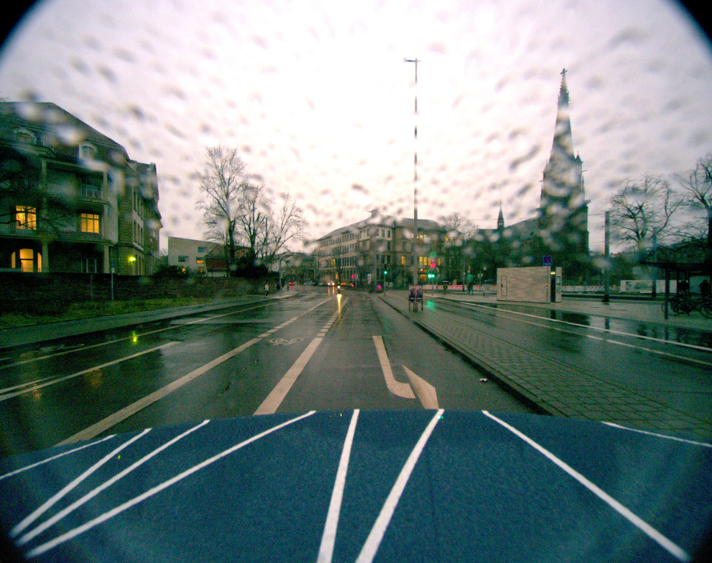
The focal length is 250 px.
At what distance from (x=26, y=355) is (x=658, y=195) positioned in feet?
246

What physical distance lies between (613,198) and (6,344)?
69688 millimetres

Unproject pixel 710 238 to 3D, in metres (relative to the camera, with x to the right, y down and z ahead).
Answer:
(50.83, -6.62, 36.01)

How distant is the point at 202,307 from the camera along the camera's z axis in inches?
665

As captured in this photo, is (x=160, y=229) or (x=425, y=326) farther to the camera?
(x=160, y=229)

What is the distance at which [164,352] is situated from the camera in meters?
6.53

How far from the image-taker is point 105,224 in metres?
28.0

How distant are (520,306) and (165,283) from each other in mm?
30616

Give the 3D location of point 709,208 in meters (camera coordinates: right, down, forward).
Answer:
(51.39, -10.99, 36.45)

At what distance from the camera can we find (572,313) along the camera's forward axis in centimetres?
1332

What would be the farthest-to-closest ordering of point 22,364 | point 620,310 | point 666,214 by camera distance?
point 666,214 → point 620,310 → point 22,364

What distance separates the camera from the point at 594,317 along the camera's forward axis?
11903 mm

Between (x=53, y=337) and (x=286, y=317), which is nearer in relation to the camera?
(x=53, y=337)

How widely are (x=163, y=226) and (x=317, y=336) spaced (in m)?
73.9

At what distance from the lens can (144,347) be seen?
7069 mm

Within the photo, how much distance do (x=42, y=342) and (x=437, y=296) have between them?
2867 cm

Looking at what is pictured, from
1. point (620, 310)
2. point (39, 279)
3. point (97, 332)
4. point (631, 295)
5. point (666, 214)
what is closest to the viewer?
point (97, 332)

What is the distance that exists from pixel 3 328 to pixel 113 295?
14.7 metres

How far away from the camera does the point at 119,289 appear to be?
2178cm

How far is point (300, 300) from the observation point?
2534 cm

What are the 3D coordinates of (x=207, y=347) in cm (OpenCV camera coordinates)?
(-415, 174, 693)

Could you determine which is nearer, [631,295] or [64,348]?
[64,348]

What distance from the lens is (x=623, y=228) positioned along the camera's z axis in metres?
44.6
